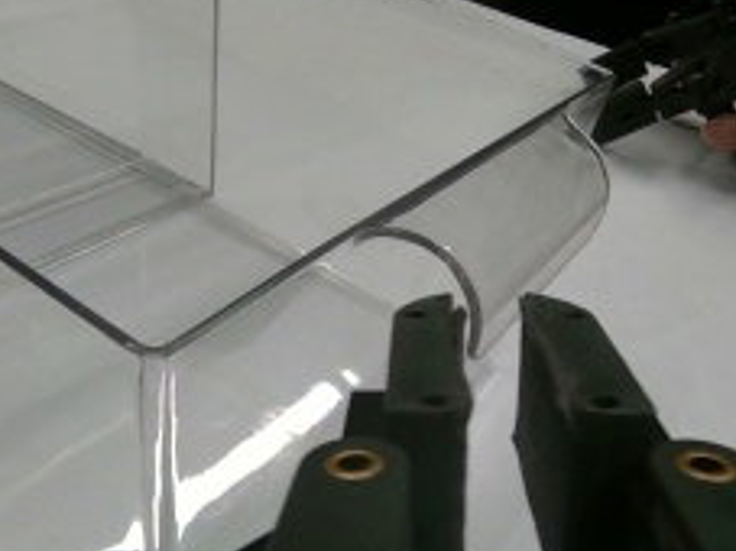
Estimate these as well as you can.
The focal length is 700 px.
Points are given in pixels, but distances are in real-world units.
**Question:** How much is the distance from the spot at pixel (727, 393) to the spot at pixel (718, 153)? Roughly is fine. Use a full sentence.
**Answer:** The distance separating the spot at pixel (727, 393) and the spot at pixel (718, 153) is roughly 239 millimetres.

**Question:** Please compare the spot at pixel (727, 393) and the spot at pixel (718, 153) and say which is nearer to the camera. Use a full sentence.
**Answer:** Comparing the spot at pixel (727, 393) and the spot at pixel (718, 153), the smaller distance from the camera belongs to the spot at pixel (727, 393).

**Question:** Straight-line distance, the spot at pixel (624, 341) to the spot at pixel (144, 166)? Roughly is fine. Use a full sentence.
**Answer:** Going straight from the spot at pixel (624, 341) to the spot at pixel (144, 166) covers 200 millimetres.

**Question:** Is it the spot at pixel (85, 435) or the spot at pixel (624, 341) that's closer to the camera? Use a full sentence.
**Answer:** Between the spot at pixel (624, 341) and the spot at pixel (85, 435), the nearer to the camera turns out to be the spot at pixel (85, 435).

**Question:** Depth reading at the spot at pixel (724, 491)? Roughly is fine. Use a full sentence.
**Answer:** The distance from the camera to the spot at pixel (724, 491) is 62 millimetres.

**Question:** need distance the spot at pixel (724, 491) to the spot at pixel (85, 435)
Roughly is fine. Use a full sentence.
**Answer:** The distance of the spot at pixel (724, 491) from the spot at pixel (85, 435) is about 168 millimetres.

